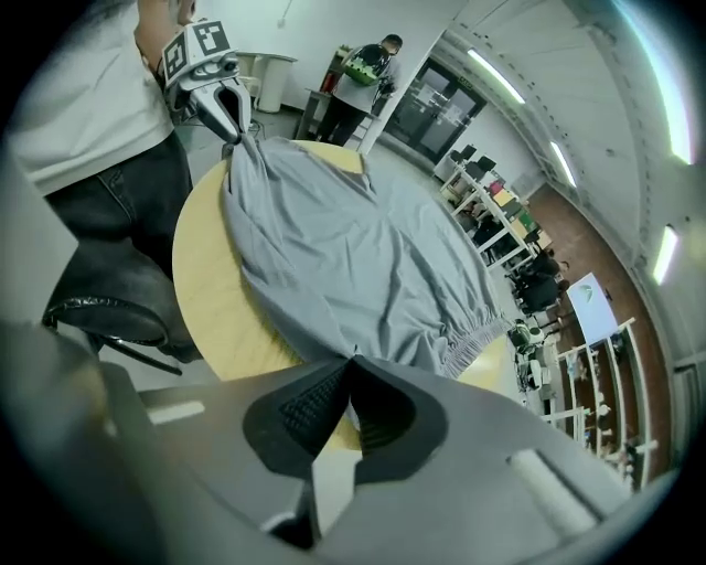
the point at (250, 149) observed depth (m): 0.20
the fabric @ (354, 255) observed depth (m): 0.19
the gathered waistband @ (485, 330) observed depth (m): 0.21
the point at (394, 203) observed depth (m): 0.31
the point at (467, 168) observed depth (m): 2.76
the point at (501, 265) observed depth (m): 3.05
